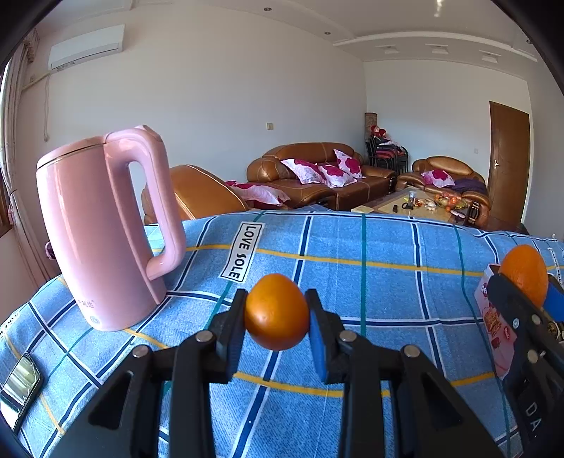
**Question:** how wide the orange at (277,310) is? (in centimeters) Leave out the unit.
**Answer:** 3.2

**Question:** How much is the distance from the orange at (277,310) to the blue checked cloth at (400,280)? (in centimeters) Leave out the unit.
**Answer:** 20.0

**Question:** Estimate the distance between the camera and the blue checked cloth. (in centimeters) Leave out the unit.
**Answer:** 22.6

